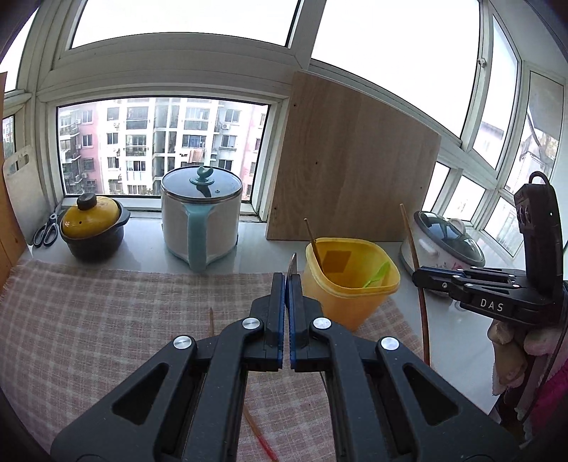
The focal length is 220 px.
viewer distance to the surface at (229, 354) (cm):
6.0
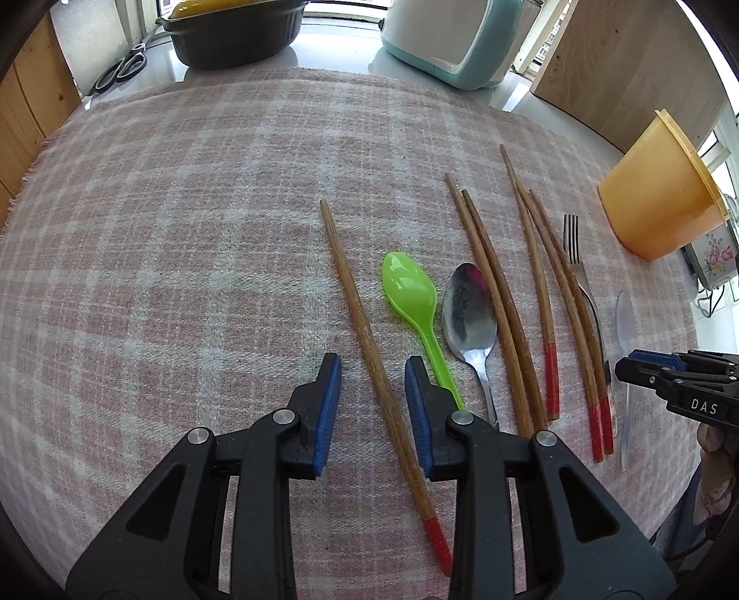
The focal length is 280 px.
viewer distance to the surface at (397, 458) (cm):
11.5
